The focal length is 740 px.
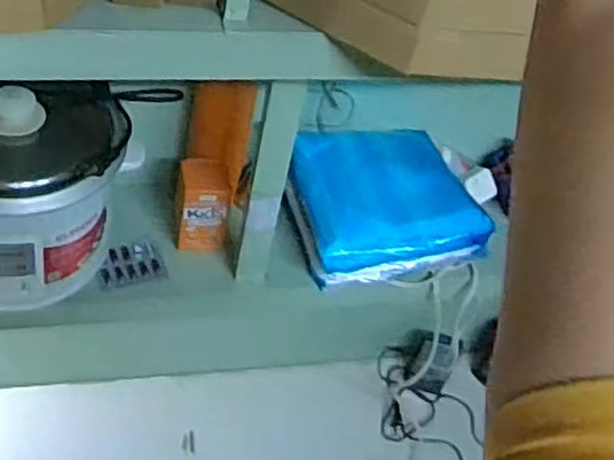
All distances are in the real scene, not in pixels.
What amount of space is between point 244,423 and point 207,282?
47.8 centimetres

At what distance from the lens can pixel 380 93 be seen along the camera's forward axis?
0.968 meters

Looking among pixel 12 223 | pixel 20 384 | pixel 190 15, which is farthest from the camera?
pixel 20 384

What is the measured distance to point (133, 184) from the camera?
96.8 centimetres

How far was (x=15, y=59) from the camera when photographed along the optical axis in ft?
1.791

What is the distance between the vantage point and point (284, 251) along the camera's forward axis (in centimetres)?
101.4

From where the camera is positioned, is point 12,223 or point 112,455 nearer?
point 12,223

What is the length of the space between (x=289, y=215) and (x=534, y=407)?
80.3cm

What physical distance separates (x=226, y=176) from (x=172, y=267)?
13.9 centimetres

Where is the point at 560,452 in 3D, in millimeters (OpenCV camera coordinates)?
(65, 57, 213)

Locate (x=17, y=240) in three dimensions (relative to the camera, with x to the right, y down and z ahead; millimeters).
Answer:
(-309, 12, 755)

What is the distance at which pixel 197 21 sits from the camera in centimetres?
57.6

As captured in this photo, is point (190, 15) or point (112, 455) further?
point (112, 455)

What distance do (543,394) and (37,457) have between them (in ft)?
3.975

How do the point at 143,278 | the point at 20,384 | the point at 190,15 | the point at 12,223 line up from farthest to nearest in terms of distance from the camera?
the point at 20,384, the point at 143,278, the point at 12,223, the point at 190,15

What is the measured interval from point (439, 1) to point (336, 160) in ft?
1.652

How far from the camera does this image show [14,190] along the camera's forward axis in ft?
2.462

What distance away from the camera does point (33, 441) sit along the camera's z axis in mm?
1254

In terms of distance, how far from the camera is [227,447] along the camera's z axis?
1.337 meters

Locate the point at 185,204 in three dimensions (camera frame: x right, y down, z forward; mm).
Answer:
(-156, -32, 926)

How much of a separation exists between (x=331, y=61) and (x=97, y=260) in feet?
1.515

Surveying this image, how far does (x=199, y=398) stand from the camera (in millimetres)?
1353

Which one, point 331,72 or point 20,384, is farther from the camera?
point 20,384
